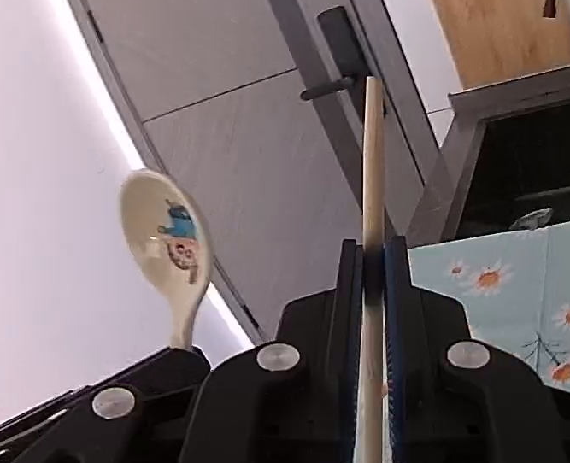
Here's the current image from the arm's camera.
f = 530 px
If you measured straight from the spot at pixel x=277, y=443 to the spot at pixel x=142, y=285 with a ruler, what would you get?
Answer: 5.5 feet
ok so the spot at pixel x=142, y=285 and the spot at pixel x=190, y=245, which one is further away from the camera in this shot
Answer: the spot at pixel x=142, y=285
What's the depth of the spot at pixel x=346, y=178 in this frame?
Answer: 4.5 feet
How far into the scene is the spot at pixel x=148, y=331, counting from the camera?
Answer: 5.5 feet
